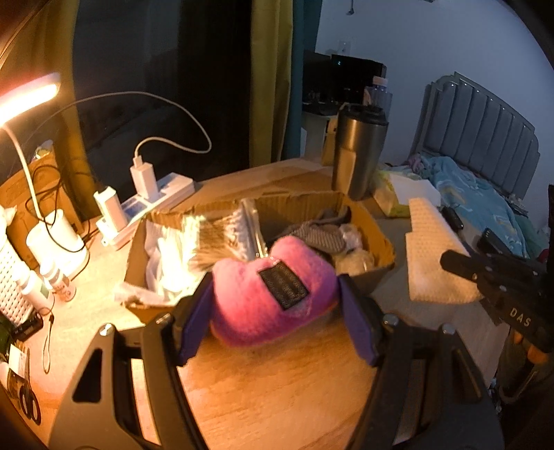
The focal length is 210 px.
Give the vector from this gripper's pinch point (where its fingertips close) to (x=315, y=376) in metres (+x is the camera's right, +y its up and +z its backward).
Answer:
(0.039, -0.109, -0.030)

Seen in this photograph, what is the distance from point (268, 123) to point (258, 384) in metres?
0.874

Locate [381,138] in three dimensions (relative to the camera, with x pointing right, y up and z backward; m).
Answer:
(0.173, 0.139, -0.294)

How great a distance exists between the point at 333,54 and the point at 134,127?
1614mm

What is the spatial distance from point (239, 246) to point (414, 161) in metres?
1.755

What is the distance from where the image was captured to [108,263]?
238 millimetres

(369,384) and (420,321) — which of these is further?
(420,321)

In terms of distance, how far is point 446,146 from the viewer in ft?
4.489

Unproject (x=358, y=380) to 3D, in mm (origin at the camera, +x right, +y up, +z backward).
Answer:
(81, -152, -153)

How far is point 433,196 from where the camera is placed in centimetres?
31.7

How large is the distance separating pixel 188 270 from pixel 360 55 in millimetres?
2055

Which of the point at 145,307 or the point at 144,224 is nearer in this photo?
the point at 145,307

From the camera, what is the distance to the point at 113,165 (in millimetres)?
448

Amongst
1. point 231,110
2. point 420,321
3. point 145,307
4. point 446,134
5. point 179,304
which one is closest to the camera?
point 179,304

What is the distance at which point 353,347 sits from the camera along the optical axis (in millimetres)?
182

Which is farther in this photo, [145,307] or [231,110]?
[231,110]

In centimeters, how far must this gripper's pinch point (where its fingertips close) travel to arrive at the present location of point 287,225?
15.4

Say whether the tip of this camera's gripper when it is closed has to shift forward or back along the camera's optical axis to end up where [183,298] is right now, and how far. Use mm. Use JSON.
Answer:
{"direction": "back", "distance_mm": 39}

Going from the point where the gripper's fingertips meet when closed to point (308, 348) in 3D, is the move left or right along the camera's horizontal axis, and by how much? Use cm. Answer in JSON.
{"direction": "right", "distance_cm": 3.3}

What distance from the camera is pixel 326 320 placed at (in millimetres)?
207

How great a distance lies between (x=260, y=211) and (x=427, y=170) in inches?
60.66

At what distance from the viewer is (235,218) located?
0.733ft

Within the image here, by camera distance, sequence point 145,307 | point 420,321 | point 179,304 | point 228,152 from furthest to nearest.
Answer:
1. point 228,152
2. point 420,321
3. point 145,307
4. point 179,304

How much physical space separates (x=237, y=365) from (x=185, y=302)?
4.98 inches

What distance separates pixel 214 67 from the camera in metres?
0.629

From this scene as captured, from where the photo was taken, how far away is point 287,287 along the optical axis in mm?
98

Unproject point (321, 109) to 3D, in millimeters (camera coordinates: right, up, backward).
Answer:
(265, 662, -1081)
